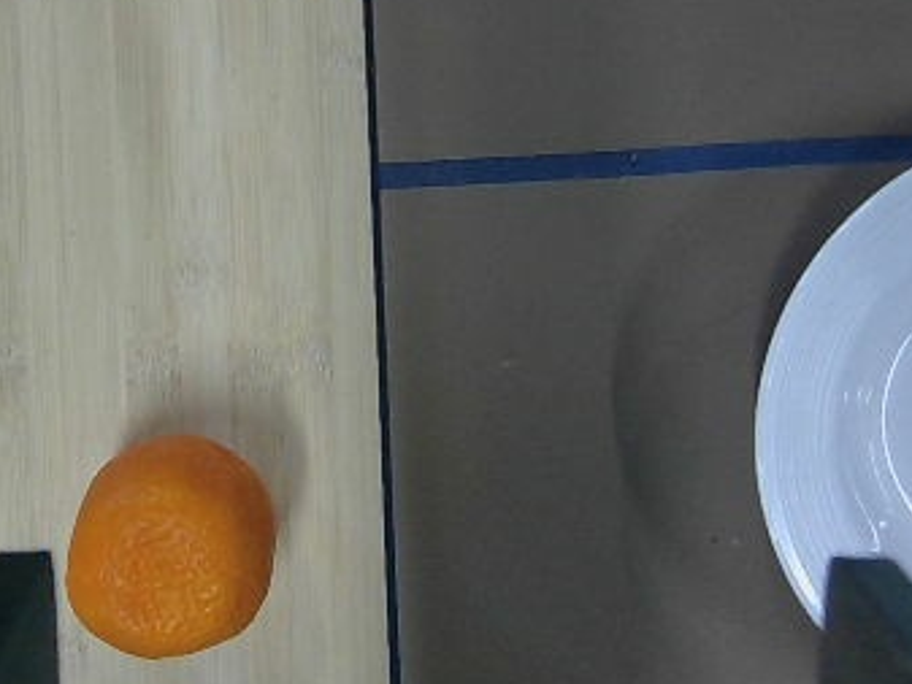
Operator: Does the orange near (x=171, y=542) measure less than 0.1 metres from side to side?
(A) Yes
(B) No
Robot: A
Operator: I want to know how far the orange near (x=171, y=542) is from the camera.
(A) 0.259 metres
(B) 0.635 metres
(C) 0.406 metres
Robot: C
